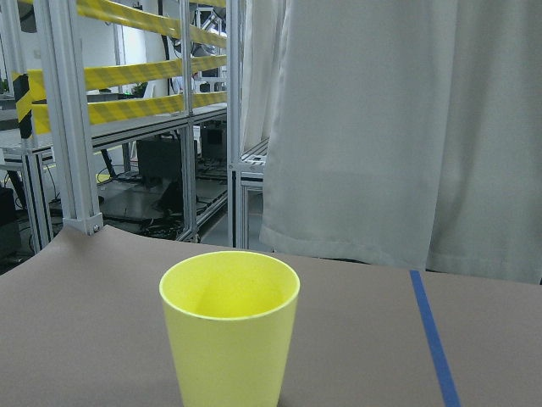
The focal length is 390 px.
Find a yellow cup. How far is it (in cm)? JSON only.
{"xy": [230, 301], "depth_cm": 26.1}
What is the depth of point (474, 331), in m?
0.34
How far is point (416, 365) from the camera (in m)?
0.29
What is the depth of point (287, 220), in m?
1.04
